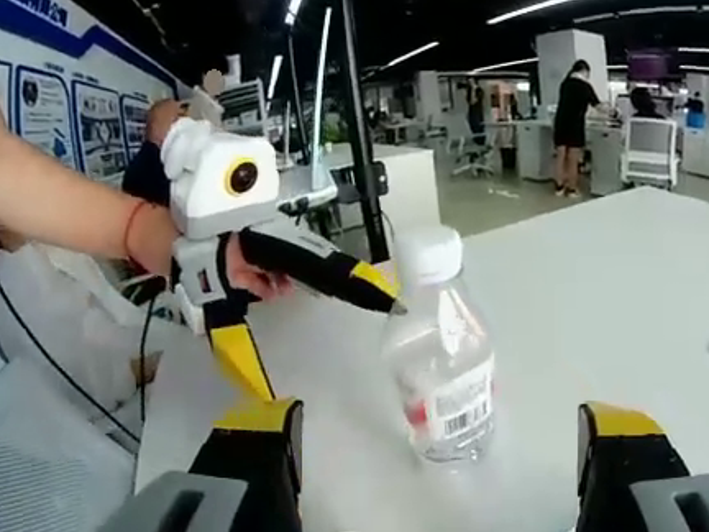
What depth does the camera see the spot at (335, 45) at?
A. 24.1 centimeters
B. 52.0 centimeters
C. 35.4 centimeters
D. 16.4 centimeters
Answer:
B
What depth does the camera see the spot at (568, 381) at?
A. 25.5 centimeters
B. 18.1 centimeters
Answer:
A
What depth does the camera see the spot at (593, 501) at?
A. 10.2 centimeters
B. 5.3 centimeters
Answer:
B
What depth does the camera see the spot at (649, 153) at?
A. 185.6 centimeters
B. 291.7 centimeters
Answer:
A
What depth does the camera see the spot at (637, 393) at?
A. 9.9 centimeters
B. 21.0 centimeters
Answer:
B
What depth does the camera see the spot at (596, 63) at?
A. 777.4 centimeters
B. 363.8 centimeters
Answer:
B
